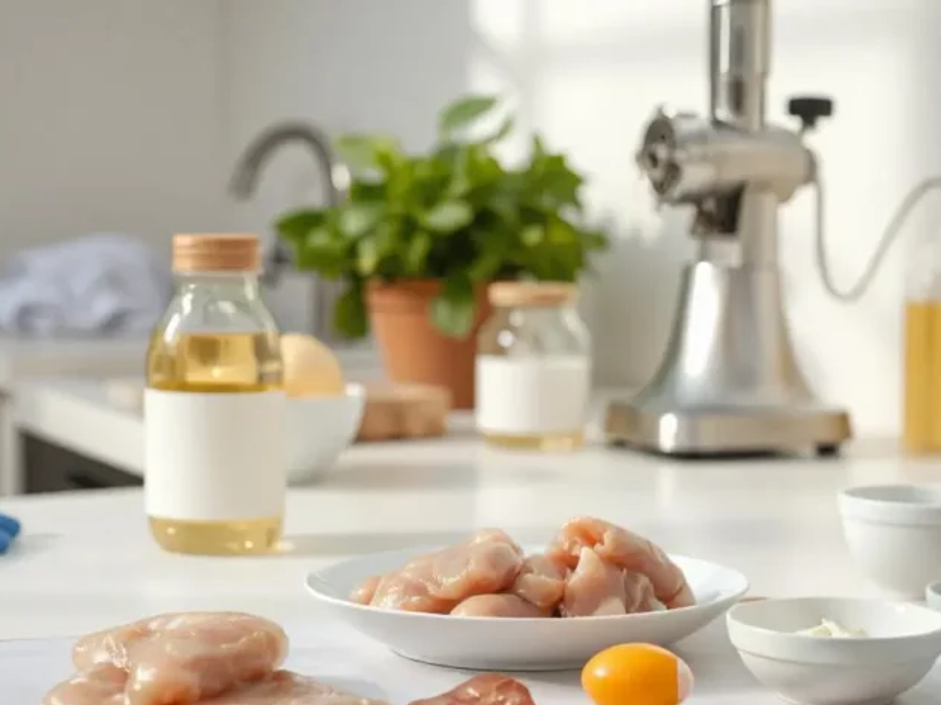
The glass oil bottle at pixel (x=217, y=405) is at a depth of 167 centimetres.
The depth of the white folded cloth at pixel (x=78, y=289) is 348 centimetres.
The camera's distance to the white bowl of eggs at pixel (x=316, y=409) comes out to 202 centimetres.
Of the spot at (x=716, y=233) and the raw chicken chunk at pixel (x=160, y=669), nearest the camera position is the raw chicken chunk at pixel (x=160, y=669).
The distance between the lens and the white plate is 130 centimetres.
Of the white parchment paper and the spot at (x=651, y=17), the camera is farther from the spot at (x=651, y=17).
